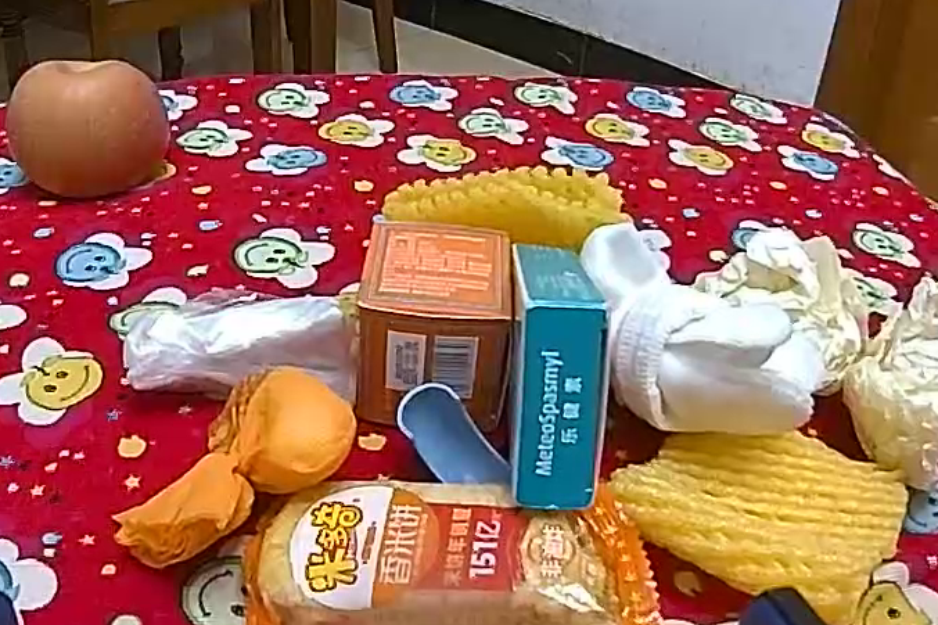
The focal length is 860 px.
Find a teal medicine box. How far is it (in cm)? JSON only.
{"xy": [560, 333], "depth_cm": 18.4}
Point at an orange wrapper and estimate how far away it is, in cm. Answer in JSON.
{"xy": [283, 433], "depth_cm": 20.7}
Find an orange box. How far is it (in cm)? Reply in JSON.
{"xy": [437, 283], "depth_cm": 24.6}
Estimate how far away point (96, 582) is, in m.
0.210
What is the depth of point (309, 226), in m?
0.355
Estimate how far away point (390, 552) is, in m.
0.196
